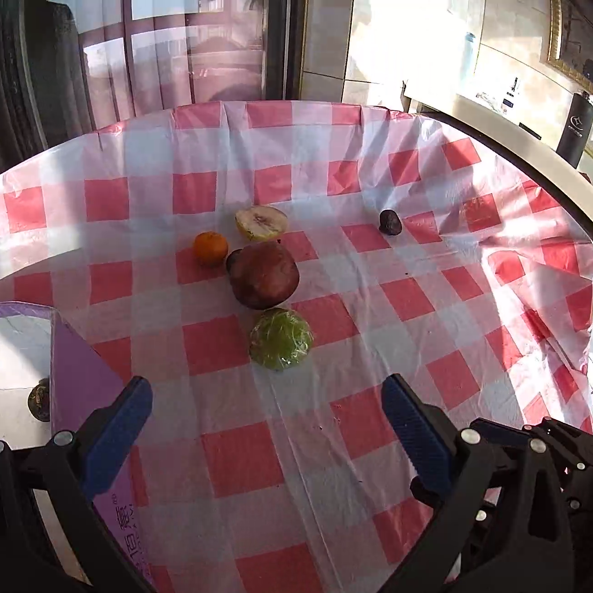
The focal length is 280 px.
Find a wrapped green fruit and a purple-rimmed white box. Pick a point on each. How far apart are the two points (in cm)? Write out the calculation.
Wrapped green fruit: pixel (280, 339), depth ≈ 23.7 cm
Purple-rimmed white box: pixel (75, 365), depth ≈ 14.3 cm
Difference across the image ≈ 13.2 cm
Depth difference = 23.7 - 14.3 = 9.4 cm
Distance = √(difference across the image² + depth difference²) = √(13.2² + 9.4²) = 16.2 cm
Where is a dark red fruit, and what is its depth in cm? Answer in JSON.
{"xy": [264, 275], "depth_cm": 24.4}
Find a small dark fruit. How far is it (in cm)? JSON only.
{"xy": [390, 222], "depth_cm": 36.1}
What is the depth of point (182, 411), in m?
0.222
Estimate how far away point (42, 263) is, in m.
0.268
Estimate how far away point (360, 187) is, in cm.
39.6
